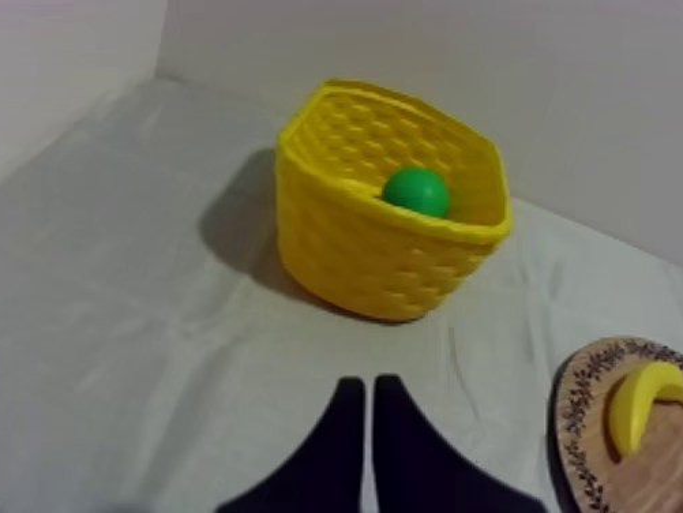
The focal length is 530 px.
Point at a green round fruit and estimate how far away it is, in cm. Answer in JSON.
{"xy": [416, 191], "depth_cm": 47.8}
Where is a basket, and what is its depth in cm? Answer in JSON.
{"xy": [378, 257], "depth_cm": 37.4}
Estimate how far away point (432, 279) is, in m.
0.389
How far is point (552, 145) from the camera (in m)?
0.663
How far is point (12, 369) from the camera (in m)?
0.291
